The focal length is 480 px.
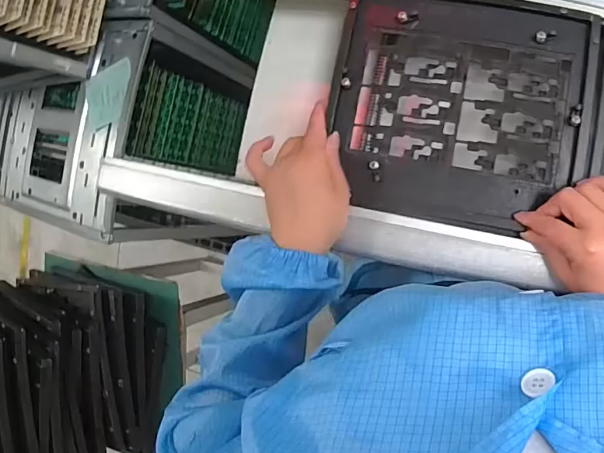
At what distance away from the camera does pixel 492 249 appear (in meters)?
0.423

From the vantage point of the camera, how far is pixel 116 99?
2.146 ft

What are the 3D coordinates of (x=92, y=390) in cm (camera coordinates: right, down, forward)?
(-33.0, 24.3, 65.1)

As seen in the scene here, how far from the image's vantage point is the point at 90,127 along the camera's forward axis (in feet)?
2.201

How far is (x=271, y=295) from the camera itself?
440 millimetres

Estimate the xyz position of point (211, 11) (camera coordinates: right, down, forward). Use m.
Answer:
(-0.177, -0.376, 0.785)

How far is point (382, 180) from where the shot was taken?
1.540ft

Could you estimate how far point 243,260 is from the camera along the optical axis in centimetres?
43.8

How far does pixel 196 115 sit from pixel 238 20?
7.99 inches

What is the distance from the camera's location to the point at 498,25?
1.359ft

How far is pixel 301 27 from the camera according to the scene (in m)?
0.602

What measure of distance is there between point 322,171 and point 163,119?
49.5 cm

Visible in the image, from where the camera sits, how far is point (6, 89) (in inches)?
30.28

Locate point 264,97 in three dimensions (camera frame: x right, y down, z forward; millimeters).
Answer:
(-55, -174, 635)
